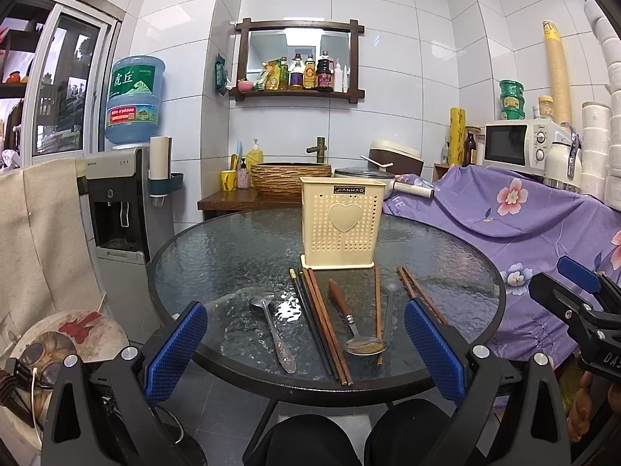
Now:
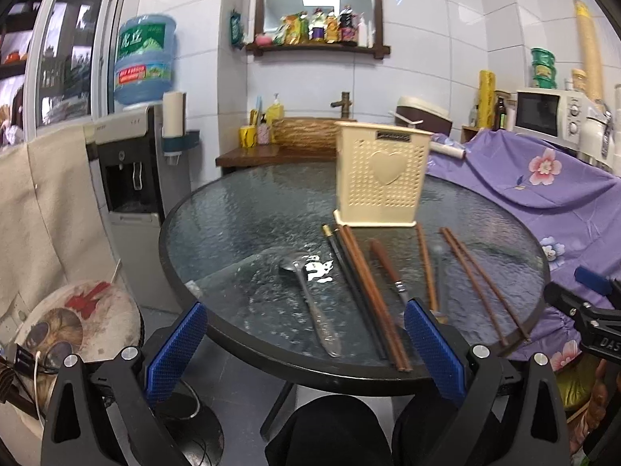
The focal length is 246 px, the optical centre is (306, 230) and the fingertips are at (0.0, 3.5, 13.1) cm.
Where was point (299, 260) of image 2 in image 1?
[266, 298]
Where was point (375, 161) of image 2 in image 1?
[333, 212]
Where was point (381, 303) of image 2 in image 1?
[332, 333]
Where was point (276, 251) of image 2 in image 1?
[247, 291]
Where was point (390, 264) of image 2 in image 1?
[343, 301]
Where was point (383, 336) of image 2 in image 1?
[331, 358]
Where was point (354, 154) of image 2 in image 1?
[314, 207]
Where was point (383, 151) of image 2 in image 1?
[340, 203]
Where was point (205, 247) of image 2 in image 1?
[188, 287]
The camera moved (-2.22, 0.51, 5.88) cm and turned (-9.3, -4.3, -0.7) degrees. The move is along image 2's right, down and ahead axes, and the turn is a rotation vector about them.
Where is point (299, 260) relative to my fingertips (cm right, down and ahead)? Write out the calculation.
In image 1: (266, 298)
Lens distortion: too large to triangulate
Depth by eye ≈ 28.4 cm
Right of the camera = (x − centre x) × depth / focal length = (299 − 306) × 28.4 / 246 = -0.8 cm
Down from the camera = (y − centre y) × depth / focal length = (260 − 230) × 28.4 / 246 = 3.5 cm
From the fingertips = (right, down, depth) − fingertips = (-0.8, 3.5, 28.4) − (0.0, 3.5, 13.1) = (-0.8, 0.0, 15.3) cm
Would closing now pinch that exact spot? no
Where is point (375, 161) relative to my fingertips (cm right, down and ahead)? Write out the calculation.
In image 1: (333, 212)
Lens distortion: too large to triangulate
Depth by eye ≈ 32.9 cm
Right of the camera ≈ 9.7 cm
Down from the camera ≈ -9.8 cm
From the fingertips = (right, down, depth) − fingertips = (9.7, -9.8, 32.9) − (0.0, 3.5, 13.1) = (9.7, -13.3, 19.8) cm
Would closing now pinch that exact spot? no
